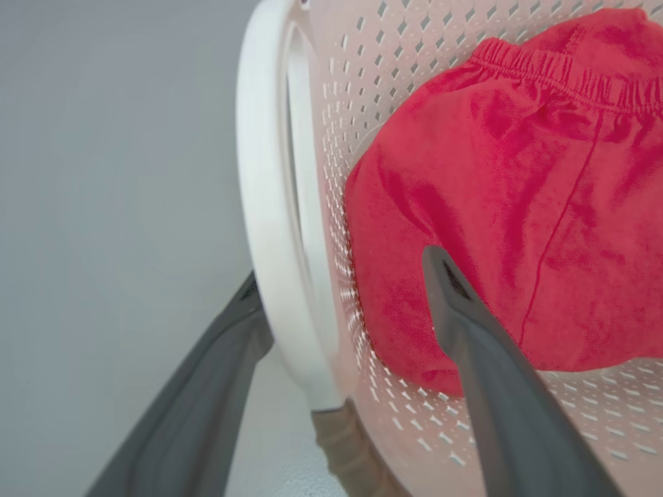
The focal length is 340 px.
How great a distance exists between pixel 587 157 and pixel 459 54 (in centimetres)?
8.8

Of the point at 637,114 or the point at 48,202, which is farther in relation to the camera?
the point at 48,202

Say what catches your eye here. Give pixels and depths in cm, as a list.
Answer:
- red garment (559, 207): 15.6 cm

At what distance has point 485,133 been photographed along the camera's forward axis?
6.39 inches

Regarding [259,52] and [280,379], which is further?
[280,379]

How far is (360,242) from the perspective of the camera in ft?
0.603

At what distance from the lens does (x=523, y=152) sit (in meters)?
0.159

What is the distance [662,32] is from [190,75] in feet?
0.956

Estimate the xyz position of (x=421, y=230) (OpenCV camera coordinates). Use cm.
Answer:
(4.7, -0.9, 17.5)

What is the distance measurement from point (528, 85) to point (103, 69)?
11.43 inches

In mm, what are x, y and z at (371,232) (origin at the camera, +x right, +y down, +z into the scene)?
(22, -9, 183)

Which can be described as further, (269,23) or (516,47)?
(516,47)

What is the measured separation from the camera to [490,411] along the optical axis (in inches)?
2.52

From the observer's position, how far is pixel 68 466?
0.711ft

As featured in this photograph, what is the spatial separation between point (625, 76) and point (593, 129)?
1.31 inches

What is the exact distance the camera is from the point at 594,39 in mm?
157

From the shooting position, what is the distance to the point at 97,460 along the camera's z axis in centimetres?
21.7

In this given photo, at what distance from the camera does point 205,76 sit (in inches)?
9.78
